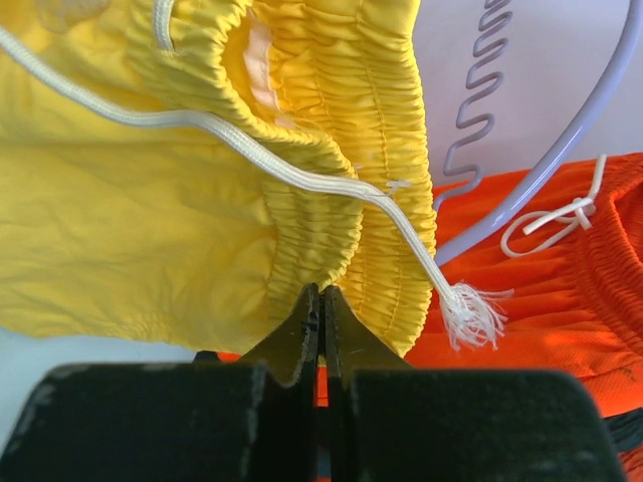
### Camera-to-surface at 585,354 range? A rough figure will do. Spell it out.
twenty-four centimetres

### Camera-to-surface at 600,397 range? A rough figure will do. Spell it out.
twenty-three centimetres

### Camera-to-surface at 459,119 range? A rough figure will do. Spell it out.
sixty-six centimetres

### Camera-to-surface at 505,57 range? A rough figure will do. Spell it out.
fifty-eight centimetres

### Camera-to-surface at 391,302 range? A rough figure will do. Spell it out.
sixteen centimetres

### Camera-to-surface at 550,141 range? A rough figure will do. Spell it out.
sixty centimetres

